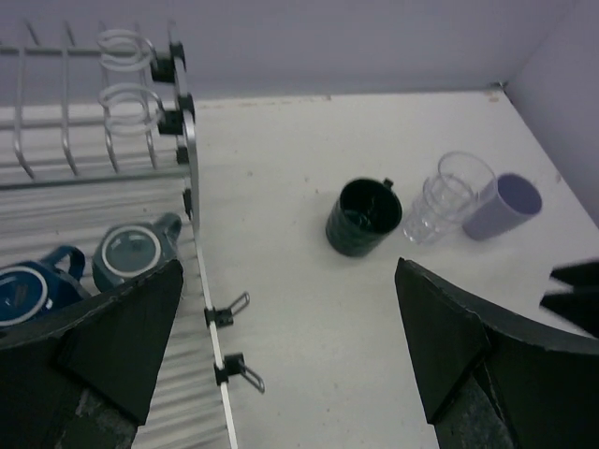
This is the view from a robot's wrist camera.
the depth at the point at (x=504, y=348)? Answer in a sentence.
The range from the camera to the point at (x=504, y=348) is 7.1 centimetres.

Depth to the point at (x=367, y=132), please. Answer in a sentence.
Relative to the camera, the point at (x=367, y=132) sits at a depth of 67.0 centimetres.

What depth would a depth sensor at the camera report for the point at (x=407, y=73)? Answer in a sentence.
The range from the camera to the point at (x=407, y=73) is 75.5 centimetres.

Can you tell how far the point at (x=474, y=411) is from the camera? Answer in a sentence.
From the lens, the point at (x=474, y=411) is about 8.4 centimetres away.

Using depth, how far is the point at (x=367, y=132) from the point at (x=62, y=364)? Answer in a sentence.
Measured in 3D, the distance from the point at (x=367, y=132) to the point at (x=62, y=364) is 64.8 centimetres.

